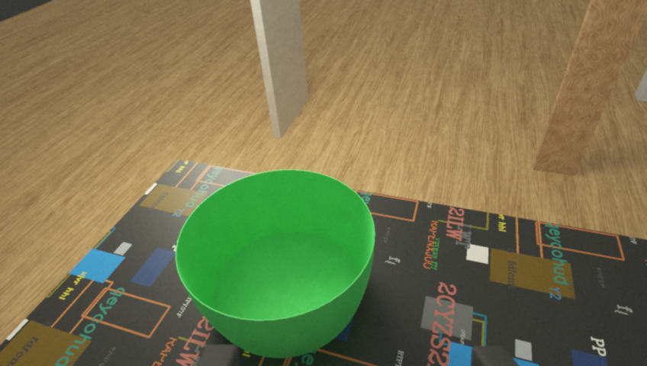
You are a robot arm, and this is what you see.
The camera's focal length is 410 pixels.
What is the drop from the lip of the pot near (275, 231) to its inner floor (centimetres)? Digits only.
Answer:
9.2
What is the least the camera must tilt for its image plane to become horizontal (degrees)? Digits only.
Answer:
49
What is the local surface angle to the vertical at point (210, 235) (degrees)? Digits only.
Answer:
8
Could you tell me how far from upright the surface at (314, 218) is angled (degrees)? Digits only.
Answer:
13
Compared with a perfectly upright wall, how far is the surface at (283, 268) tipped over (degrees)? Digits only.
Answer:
90
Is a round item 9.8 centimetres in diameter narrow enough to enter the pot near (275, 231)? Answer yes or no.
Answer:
yes
